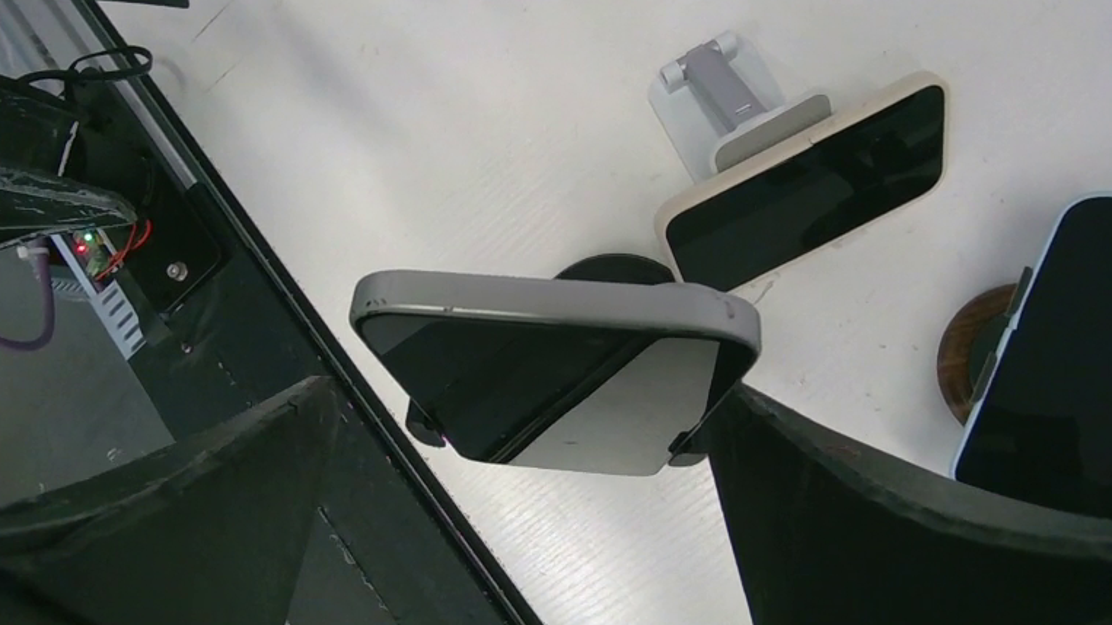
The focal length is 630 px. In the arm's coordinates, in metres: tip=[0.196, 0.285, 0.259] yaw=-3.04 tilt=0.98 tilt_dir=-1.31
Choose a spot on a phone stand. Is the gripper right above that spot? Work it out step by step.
Phone stand: pixel (725, 114)
Spot straight below the gripper: (521, 388)
Gap right in the image ≈ 0.063 m
Gap up in the image ≈ 0.138 m
Image right, in the arm's axes = (cos(yaw), sin(yaw)) = (cos(-3.04), sin(-3.04)) = (-0.995, -0.101)
Image up, in the arm's axes = (-sin(yaw), cos(yaw)) = (0.101, -0.995)
Move = gap right × image right + gap up × image up = 0.063 × (-0.995, -0.101) + 0.138 × (0.101, -0.995) = (-0.049, -0.144) m
Goal = tip + move = (0.196, 0.285) + (-0.049, -0.144) = (0.147, 0.141) m
Distance to move = √((-0.049)² + (-0.144)²) = 0.152 m
Lined up (within 0.02 m)? 0.152 ≥ 0.02, so no
